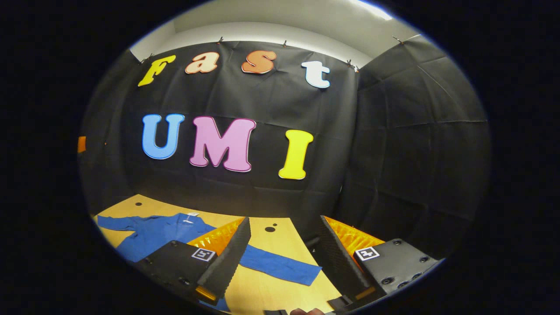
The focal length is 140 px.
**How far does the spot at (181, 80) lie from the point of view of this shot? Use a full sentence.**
The distance from the camera to the spot at (181, 80) is 57 centimeters.

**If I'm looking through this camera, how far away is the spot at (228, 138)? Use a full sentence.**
The spot at (228, 138) has a depth from the camera of 68 centimeters.

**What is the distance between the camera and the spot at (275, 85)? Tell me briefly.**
The spot at (275, 85) is at a depth of 70 centimeters.

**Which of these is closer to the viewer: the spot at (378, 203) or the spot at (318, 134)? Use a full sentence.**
Measured from the camera, the closer of the spot at (378, 203) and the spot at (318, 134) is the spot at (378, 203).

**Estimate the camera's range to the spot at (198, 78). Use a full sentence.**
From the lens, the spot at (198, 78) is about 60 centimeters away.

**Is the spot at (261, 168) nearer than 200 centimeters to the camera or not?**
yes

